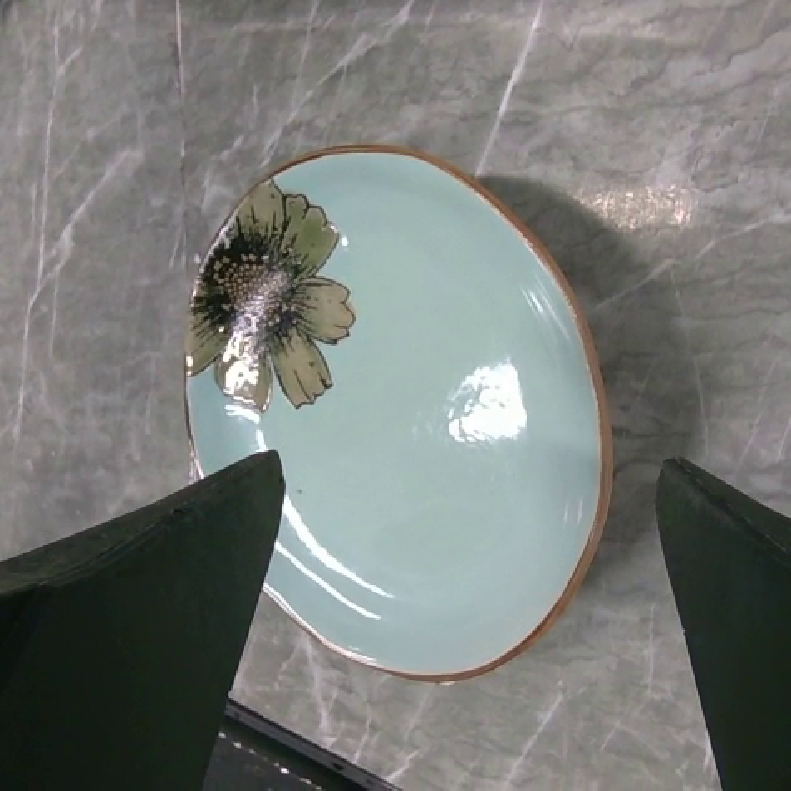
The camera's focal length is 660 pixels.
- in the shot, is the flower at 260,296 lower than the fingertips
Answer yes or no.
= No
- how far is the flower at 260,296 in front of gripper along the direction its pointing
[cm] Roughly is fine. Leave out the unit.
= 12
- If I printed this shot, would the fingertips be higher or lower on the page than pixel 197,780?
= Higher
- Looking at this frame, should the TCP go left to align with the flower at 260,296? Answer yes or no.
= Yes
